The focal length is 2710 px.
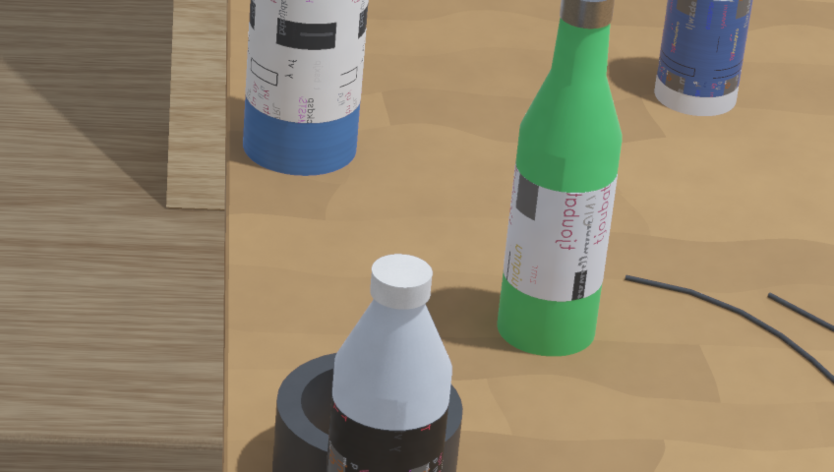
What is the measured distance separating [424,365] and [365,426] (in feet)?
0.144

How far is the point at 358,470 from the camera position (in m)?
1.375

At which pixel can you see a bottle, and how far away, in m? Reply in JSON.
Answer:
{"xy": [563, 193], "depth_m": 1.562}

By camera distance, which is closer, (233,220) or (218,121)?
(233,220)

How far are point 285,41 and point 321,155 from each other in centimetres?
8.7

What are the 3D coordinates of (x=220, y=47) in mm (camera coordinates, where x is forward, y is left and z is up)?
(3006, 218, 209)

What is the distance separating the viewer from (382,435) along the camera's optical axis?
1.359m

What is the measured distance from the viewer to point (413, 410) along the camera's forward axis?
1.354 meters

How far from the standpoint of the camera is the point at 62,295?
2.950 m

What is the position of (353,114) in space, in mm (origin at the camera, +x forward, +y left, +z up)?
(1777, 42, 80)

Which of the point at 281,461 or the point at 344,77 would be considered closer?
the point at 281,461

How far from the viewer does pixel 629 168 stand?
1.819m

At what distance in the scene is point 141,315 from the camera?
2930 millimetres

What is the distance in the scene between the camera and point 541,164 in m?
1.559

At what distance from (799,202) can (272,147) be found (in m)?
0.351

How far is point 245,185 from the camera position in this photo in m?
1.762

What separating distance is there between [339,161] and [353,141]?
1.7cm

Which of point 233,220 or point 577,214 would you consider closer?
point 577,214
